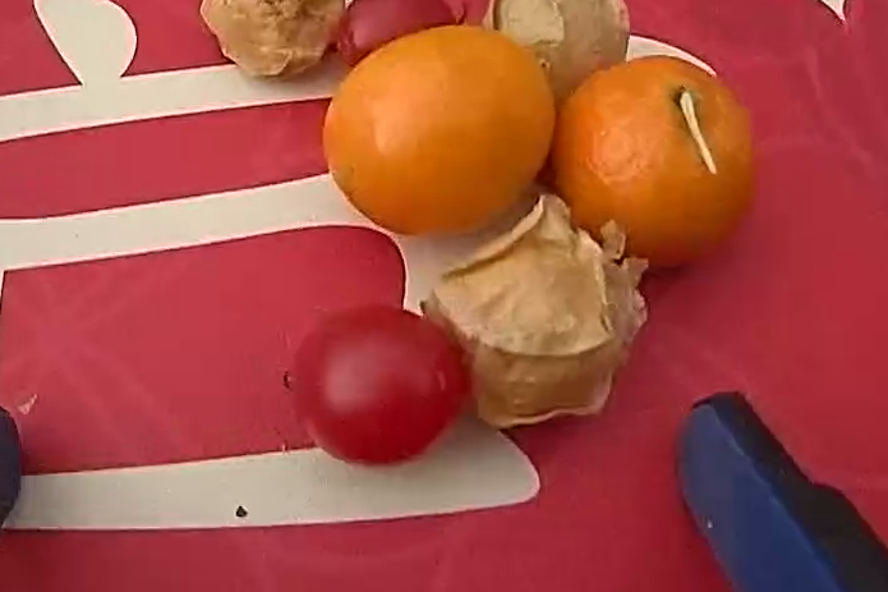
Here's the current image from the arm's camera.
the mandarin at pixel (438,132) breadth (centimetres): 3.5
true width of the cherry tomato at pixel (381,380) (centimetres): 2.2
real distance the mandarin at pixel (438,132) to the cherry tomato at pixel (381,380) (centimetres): 3.6
